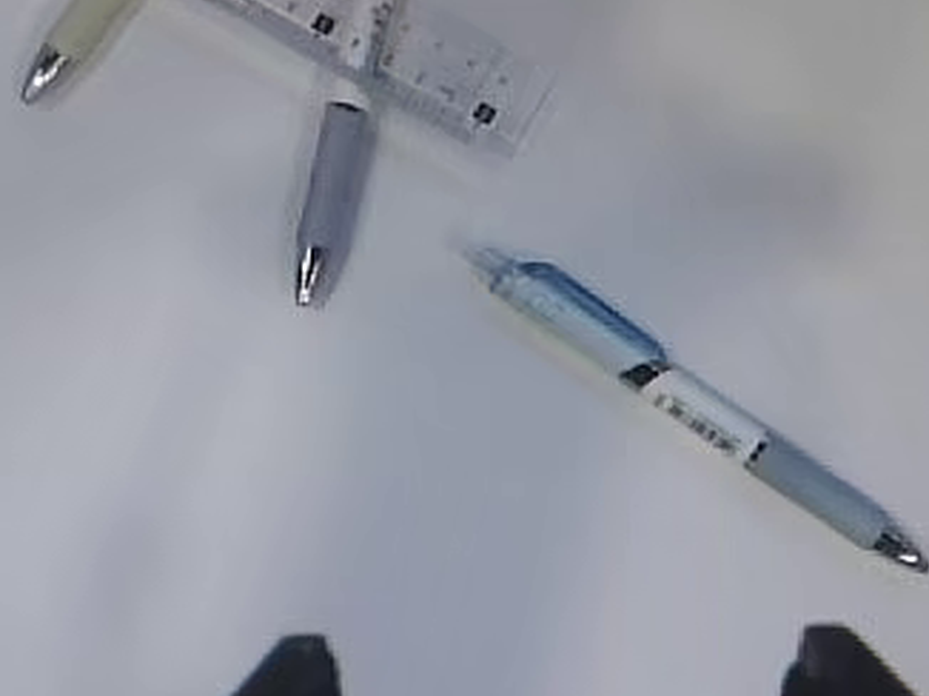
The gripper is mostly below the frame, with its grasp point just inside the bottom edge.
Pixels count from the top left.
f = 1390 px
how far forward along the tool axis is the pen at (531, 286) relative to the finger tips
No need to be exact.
10in
